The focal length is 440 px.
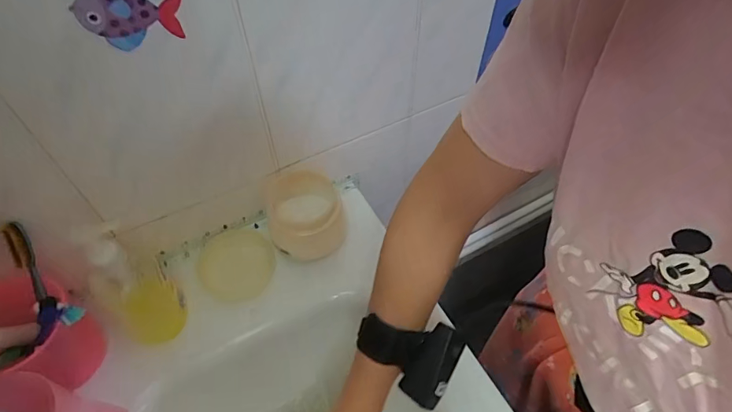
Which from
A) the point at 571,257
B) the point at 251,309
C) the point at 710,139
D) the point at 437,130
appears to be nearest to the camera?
the point at 710,139

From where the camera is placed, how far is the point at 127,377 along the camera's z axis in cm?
48.3

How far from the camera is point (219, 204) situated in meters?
0.545

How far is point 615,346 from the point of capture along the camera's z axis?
258 mm

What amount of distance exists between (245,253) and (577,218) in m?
0.430

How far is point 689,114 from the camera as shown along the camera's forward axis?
18.6 cm

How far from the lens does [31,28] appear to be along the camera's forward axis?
33.7 cm

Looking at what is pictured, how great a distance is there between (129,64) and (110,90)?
0.103ft

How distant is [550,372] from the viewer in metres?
0.449

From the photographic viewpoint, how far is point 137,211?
19.34 inches

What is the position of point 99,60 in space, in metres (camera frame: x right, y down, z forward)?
(-0.221, -0.121, 0.367)

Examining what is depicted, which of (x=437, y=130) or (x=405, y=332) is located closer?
(x=405, y=332)

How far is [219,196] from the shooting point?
0.536 meters

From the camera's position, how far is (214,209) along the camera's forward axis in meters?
0.548

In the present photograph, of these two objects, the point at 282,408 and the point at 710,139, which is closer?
the point at 710,139

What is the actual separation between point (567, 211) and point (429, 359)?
0.192 m

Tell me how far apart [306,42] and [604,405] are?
0.378 meters

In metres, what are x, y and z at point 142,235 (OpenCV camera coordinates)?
(-0.263, 0.035, 0.521)

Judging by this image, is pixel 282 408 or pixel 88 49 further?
pixel 282 408

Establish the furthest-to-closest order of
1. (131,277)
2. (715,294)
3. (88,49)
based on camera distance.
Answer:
(131,277), (88,49), (715,294)

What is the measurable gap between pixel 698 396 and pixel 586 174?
122 mm

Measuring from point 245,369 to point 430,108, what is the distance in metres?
0.419

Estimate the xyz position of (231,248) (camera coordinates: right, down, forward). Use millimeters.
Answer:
(-174, 56, 575)
